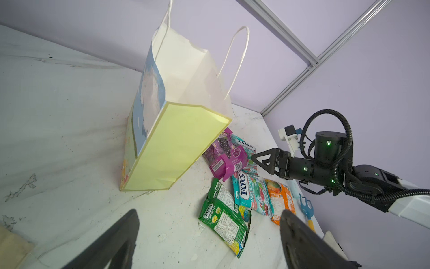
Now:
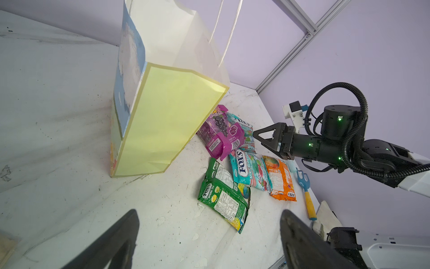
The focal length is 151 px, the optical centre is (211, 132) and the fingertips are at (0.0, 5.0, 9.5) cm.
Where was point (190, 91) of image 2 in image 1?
[199, 121]
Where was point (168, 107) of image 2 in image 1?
[179, 134]
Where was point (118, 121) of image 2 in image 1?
[135, 142]
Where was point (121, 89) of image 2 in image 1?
[141, 116]
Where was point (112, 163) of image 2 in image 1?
[124, 177]
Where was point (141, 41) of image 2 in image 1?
[162, 83]
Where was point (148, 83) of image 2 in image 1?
[165, 116]
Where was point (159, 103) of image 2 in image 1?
[172, 130]
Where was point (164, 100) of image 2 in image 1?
[176, 128]
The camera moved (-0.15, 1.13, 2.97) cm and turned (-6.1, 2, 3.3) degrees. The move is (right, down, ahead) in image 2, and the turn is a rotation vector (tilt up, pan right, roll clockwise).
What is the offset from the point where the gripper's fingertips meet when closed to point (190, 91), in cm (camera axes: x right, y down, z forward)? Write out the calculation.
In image 1: (199, 121)
Lens distortion: small, but non-square pixels can throw off triangulation
Depth ≈ 18.6 cm
Right of the camera ≈ -2.6 cm
Down from the camera ≈ -4.7 cm
Offset = (right, down, depth) - fingertips = (-2.6, -4.7, 18.6) - (0.0, 5.0, 9.5) = (-2.6, -9.7, 9.1) cm
Between the fingers? no
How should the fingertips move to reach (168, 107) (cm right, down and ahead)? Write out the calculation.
In image 1: (179, 134)
Lens distortion: small, but non-square pixels can throw off triangulation
Depth ≈ 19.4 cm
Right of the camera ≈ -5.5 cm
Down from the camera ≈ -2.9 cm
Offset = (right, down, depth) - fingertips = (-5.5, -2.9, 19.4) - (0.0, 5.0, 9.5) = (-5.5, -7.9, 9.9) cm
Between the fingers? no
